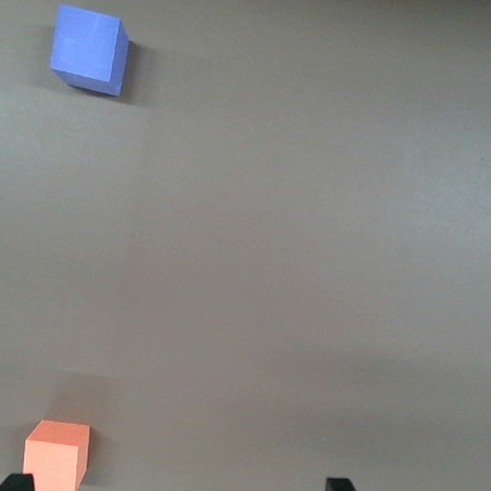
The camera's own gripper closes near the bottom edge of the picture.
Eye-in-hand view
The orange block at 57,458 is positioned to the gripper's left.
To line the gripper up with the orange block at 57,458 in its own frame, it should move 166 mm to the left and 156 mm down.
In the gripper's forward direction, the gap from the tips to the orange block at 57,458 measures 378 mm.
